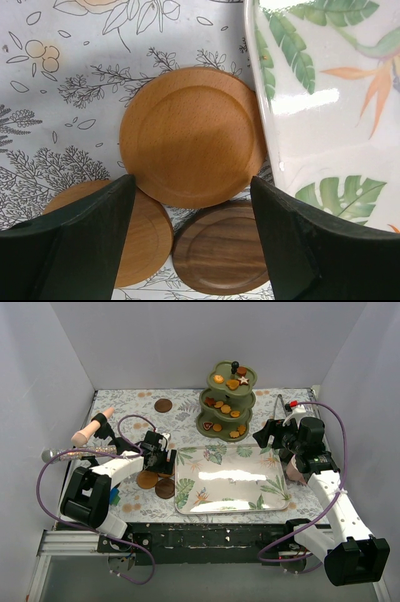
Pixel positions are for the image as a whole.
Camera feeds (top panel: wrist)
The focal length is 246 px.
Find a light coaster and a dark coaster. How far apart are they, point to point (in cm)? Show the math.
Light coaster: pixel (191, 134), depth ≈ 14.5 cm
Dark coaster: pixel (218, 253), depth ≈ 18.2 cm
Offset across the image ≈ 8.8 cm
Depth offset = 18.2 − 14.5 = 3.7 cm
Straight-line distance = √(offset across the image² + depth offset²) = √(8.8² + 3.7²) = 9.5 cm
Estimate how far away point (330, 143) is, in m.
0.157
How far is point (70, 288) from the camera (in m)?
0.076
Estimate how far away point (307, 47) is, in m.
0.134
